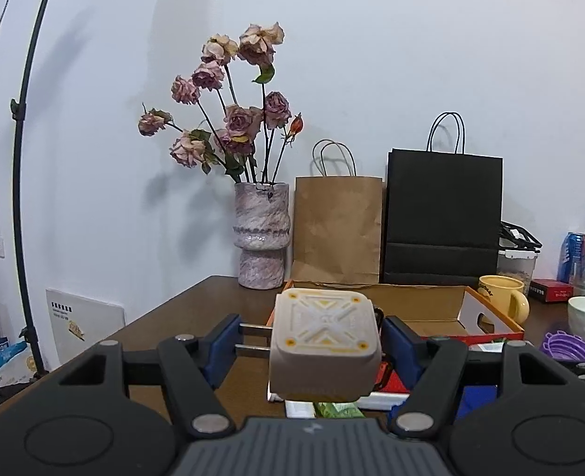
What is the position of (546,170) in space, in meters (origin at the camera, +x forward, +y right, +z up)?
(0.704, 0.644, 0.172)

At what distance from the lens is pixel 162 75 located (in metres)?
0.891

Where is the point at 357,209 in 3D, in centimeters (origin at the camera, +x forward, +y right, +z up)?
(76.0, 14.3, 6.4)

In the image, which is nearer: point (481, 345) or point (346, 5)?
point (481, 345)

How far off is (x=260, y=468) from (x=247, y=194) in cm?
71.9

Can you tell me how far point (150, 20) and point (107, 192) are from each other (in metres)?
0.561

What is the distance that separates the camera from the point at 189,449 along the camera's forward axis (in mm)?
51

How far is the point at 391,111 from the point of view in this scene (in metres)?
0.775

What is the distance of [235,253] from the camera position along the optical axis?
910 mm

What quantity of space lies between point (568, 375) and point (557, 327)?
2.094 feet

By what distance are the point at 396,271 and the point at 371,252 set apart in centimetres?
7.2

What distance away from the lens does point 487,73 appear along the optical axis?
0.706 m

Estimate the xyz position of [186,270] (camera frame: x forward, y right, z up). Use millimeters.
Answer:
(951, -300, -92)

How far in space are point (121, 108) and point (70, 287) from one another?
653 mm

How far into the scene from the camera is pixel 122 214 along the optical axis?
97.6cm

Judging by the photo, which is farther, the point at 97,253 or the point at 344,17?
the point at 97,253

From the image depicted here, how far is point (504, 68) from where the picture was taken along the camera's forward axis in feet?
2.269

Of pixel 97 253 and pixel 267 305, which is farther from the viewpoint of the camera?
pixel 97 253

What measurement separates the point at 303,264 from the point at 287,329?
0.686m

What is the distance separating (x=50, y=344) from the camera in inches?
45.14

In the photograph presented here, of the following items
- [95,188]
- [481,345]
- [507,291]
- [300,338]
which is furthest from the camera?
[95,188]

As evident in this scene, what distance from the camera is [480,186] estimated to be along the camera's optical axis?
651mm

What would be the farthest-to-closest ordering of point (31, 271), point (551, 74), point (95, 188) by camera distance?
1. point (31, 271)
2. point (95, 188)
3. point (551, 74)
